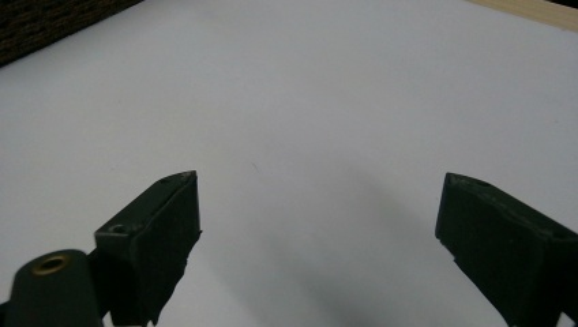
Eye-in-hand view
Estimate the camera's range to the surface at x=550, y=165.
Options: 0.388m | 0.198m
0.198m
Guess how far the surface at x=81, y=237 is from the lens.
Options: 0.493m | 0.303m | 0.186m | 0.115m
0.186m
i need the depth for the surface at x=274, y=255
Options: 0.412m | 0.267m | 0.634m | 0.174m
0.174m
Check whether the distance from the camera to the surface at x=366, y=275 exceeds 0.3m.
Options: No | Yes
No
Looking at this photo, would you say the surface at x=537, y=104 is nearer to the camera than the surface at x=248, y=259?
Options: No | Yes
No
